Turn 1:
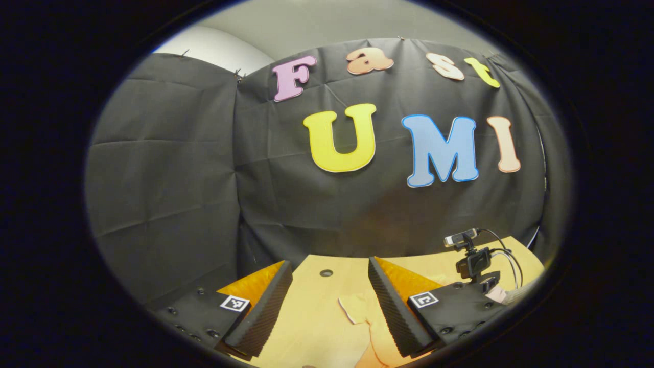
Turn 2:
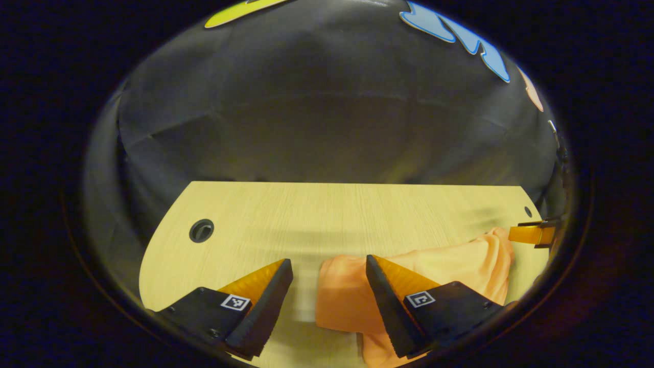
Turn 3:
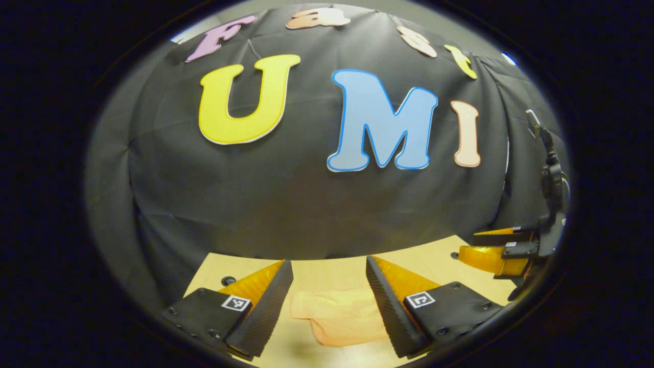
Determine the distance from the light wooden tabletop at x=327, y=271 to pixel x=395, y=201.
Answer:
They're about 14.4 inches apart.
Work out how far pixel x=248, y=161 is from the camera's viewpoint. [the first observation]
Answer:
That's 34.9 inches.
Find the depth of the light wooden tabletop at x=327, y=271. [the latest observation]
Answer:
Looks like 19.7 inches.
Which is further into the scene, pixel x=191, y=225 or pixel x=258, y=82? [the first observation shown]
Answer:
pixel x=258, y=82
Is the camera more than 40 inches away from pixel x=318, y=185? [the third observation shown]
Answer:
nope
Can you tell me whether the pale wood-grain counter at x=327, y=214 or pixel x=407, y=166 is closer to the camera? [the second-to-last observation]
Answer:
The pale wood-grain counter at x=327, y=214 is the nearer one.
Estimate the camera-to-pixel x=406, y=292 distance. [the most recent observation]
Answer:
Its depth is about 3.0 inches.
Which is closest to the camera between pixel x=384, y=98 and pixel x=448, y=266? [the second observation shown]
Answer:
Pixel x=448, y=266 is closer to the camera.
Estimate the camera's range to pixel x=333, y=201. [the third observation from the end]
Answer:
29.1 inches, roughly.
